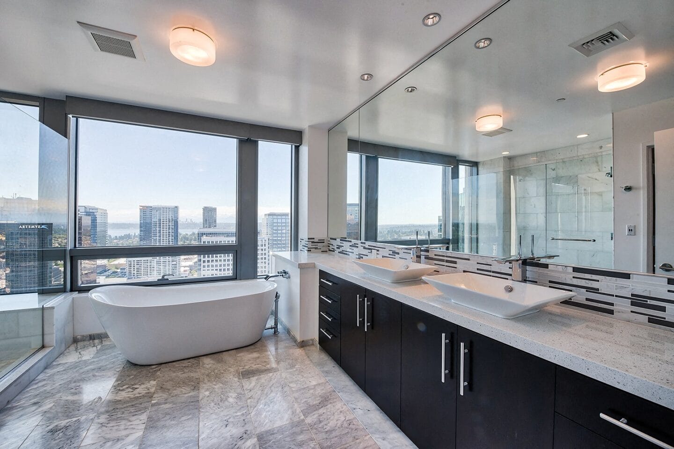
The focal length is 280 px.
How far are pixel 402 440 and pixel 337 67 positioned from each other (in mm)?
2681

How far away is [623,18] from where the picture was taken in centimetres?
124

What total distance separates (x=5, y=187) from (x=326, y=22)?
9.08ft

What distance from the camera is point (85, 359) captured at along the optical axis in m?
2.62

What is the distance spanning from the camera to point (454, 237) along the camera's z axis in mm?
2061

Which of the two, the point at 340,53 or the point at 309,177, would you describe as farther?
the point at 309,177

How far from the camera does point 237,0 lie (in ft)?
5.35

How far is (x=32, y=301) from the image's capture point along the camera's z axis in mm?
2512

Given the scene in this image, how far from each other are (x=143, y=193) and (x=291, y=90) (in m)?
2.16

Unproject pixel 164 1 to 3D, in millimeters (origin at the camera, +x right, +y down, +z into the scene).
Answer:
(-1000, -1300, 1646)

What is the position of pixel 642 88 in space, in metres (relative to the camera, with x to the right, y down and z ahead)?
(1.27, -0.57, 1.18)

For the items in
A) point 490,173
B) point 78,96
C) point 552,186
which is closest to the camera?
point 552,186

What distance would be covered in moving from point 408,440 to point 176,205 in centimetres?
337

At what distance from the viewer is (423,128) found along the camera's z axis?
98.6 inches

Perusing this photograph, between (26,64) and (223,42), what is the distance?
1768 mm

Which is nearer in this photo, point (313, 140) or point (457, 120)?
point (457, 120)

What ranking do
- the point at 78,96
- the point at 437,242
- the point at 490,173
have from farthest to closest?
1. the point at 78,96
2. the point at 437,242
3. the point at 490,173

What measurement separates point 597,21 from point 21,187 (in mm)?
4099

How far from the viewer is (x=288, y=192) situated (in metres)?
4.08

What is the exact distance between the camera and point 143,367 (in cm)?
251

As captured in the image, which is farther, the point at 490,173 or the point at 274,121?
the point at 274,121

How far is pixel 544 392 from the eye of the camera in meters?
1.00

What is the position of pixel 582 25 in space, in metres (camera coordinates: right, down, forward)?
(1.20, -0.97, 1.38)
